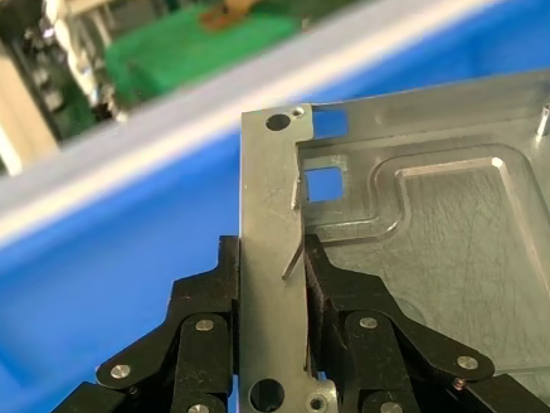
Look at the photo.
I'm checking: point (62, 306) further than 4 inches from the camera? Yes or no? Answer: Yes
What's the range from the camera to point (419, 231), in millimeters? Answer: 193
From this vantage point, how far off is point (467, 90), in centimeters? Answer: 20.5
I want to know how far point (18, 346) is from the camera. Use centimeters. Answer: 22.3
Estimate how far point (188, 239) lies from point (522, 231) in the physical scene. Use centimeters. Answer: 12.8
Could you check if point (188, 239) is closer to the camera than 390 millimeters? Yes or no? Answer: Yes
